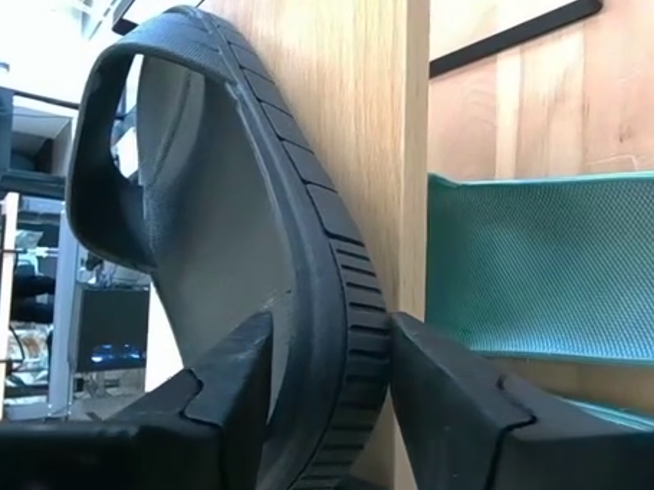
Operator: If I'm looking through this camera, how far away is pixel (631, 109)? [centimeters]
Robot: 23.0
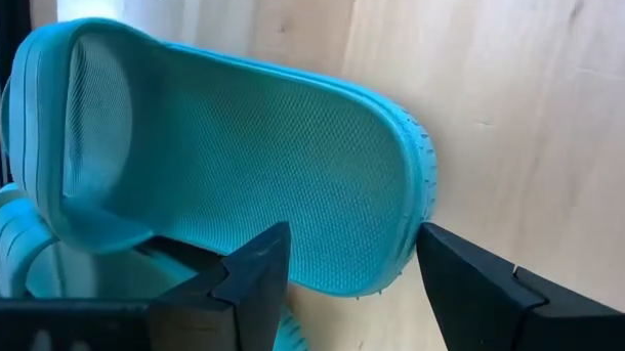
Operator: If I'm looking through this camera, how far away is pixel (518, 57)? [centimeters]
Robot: 11.2
